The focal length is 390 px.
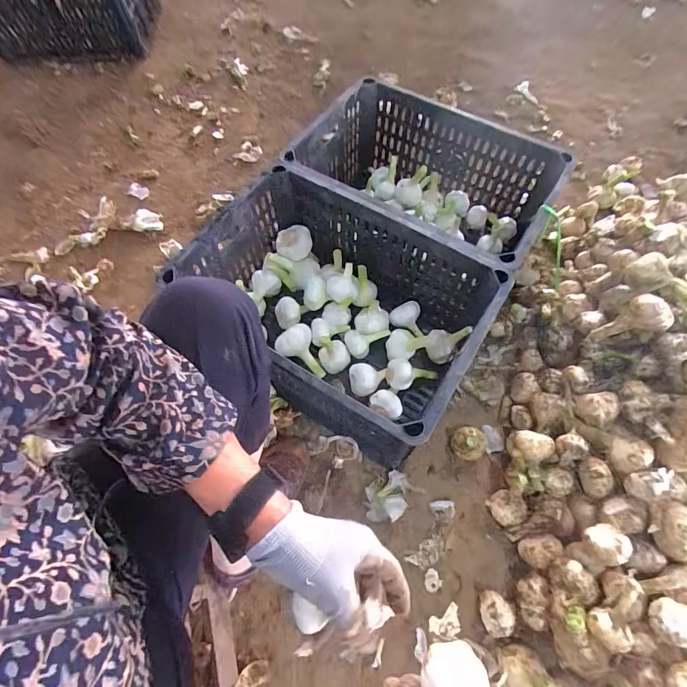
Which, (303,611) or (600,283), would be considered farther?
(600,283)

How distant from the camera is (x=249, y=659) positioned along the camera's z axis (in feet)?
1.797

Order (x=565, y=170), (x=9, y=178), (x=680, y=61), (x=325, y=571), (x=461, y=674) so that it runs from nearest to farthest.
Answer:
(x=461, y=674) < (x=325, y=571) < (x=565, y=170) < (x=9, y=178) < (x=680, y=61)

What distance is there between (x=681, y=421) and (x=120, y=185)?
3.651 feet

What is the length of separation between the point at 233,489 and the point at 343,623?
0.133 meters

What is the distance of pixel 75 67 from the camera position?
940 mm

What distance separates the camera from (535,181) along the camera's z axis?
2.456 ft

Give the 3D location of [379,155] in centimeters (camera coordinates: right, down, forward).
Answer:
(8.1, -42.5, 88.0)

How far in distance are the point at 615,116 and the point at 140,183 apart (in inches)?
48.13

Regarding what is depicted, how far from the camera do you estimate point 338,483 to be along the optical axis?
0.643 metres

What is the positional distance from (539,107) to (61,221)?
1234 mm

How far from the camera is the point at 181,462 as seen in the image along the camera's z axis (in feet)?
0.964

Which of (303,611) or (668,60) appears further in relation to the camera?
(668,60)

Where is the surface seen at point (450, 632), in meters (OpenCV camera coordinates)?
(0.073, 0.197, 0.265)

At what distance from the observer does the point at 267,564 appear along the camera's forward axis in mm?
298

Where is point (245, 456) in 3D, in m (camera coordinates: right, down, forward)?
(-0.081, 0.094, 0.325)

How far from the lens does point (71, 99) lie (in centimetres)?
96.9

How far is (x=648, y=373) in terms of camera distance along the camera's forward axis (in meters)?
0.591

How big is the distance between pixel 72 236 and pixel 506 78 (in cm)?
118.7

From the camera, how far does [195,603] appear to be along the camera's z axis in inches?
21.28

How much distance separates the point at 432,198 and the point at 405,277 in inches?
11.10

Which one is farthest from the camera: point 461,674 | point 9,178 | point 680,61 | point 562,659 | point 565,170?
point 680,61

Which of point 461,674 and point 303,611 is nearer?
point 461,674
